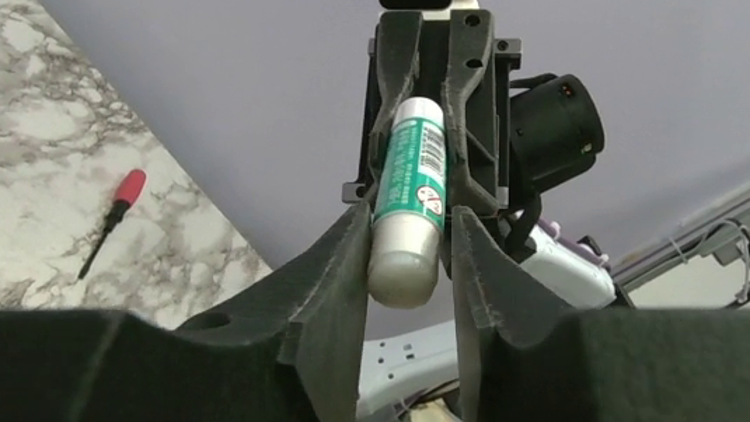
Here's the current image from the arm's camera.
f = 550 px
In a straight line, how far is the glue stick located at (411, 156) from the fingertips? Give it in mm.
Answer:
21 mm
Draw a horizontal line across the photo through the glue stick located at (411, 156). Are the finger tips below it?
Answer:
yes
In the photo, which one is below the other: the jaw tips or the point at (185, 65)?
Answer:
the jaw tips
